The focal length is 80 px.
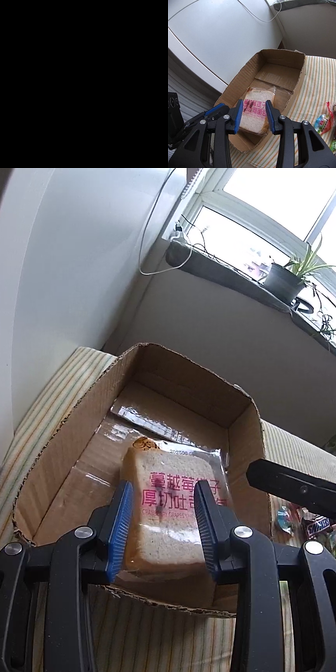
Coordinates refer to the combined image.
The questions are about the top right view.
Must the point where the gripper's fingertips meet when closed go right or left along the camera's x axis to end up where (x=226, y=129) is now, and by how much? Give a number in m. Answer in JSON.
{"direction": "left", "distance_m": 0.028}

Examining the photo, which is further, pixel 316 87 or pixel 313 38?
pixel 313 38

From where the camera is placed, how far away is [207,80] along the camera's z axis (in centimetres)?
23.2

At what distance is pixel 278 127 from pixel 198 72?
0.247 metres

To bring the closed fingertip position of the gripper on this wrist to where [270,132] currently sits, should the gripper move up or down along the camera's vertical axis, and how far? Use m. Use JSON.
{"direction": "down", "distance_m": 0.049}

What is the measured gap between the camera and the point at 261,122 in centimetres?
14.6

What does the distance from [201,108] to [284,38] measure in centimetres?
82.3

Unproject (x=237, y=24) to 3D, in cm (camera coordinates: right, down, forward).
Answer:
(-6.2, -25.6, 27.1)

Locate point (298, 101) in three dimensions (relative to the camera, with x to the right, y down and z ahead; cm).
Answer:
(11.2, 4.3, 16.4)

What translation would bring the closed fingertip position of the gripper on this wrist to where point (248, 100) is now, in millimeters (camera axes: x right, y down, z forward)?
(-12, 8, 64)

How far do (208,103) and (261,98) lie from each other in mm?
337

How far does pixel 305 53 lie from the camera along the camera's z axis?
0.589 meters

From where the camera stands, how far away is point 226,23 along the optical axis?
9.22 inches

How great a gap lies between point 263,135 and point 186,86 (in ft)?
1.208

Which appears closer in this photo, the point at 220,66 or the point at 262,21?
the point at 220,66

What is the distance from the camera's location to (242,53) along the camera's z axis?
0.327 m

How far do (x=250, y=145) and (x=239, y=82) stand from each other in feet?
0.619

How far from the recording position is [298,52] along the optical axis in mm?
162

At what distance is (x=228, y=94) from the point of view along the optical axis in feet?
0.789

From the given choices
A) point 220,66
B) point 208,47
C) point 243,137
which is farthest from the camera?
point 220,66

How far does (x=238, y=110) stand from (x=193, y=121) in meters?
0.134

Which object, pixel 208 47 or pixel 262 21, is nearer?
pixel 208 47

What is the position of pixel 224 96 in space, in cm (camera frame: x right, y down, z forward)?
(-8.5, 3.9, 23.4)

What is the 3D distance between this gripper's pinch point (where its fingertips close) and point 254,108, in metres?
0.049

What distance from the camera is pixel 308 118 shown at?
13.0 centimetres

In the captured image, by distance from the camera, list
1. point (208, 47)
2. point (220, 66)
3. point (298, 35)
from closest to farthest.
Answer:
point (208, 47) < point (220, 66) < point (298, 35)

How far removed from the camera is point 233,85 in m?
0.245
